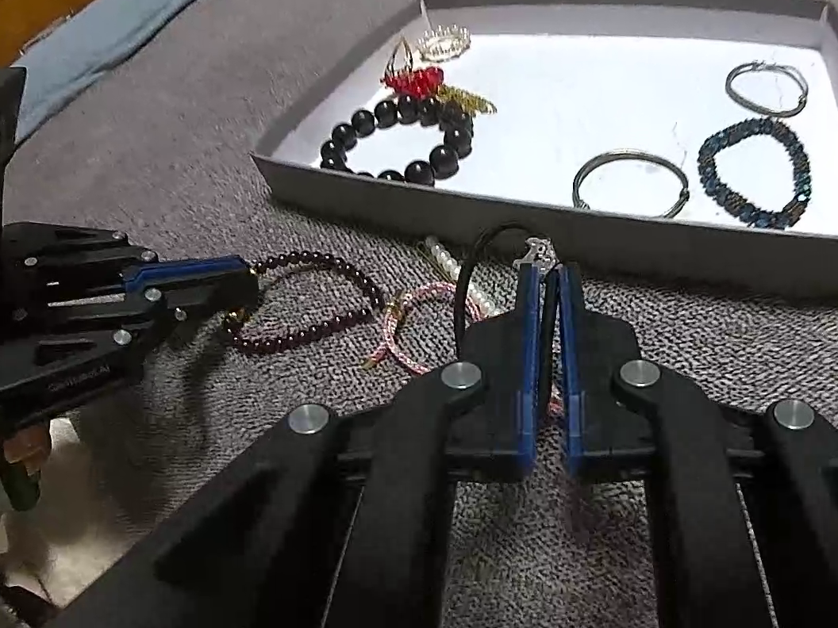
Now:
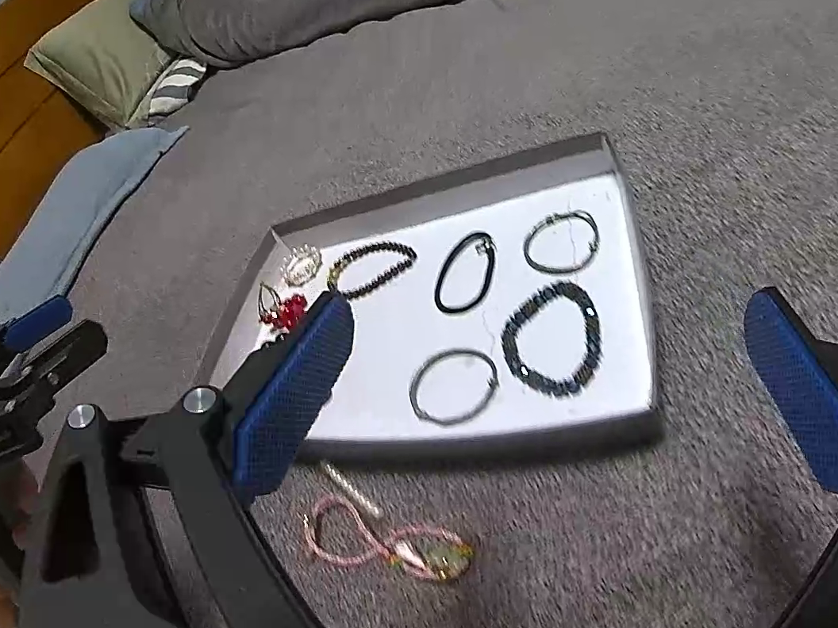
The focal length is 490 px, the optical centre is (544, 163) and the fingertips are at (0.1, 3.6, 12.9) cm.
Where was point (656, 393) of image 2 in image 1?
out of view
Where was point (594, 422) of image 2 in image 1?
[821, 239]
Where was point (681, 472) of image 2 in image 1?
out of view
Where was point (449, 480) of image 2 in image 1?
[609, 293]
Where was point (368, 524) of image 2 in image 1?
[477, 329]
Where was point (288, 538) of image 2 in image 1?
[348, 328]
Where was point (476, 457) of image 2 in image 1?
[651, 271]
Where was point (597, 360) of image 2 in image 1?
[807, 200]
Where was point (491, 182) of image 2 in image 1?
[690, 15]
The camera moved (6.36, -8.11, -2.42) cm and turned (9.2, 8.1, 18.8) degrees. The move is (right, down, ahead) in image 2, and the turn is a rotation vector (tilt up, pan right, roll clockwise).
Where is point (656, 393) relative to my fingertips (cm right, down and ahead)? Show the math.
In image 1: out of view, so can't triangulate
Depth ≈ 17.4 cm
Right of the camera ≈ 4.4 cm
Down from the camera ≈ 9.1 cm
From the fingertips = (right, down, depth) - fingertips = (4.4, 9.1, 17.4) - (0.1, 3.6, 12.9) = (4.3, 5.5, 4.5) cm
Between the fingers? no
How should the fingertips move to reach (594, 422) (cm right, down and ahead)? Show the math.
In image 1: (821, 239)
Lens distortion: too large to triangulate
Depth ≈ 16.6 cm
Right of the camera ≈ 1.9 cm
Down from the camera ≈ 9.8 cm
From the fingertips = (right, down, depth) - fingertips = (1.9, 9.8, 16.6) - (0.1, 3.6, 12.9) = (1.8, 6.2, 3.7) cm
Between the fingers? no
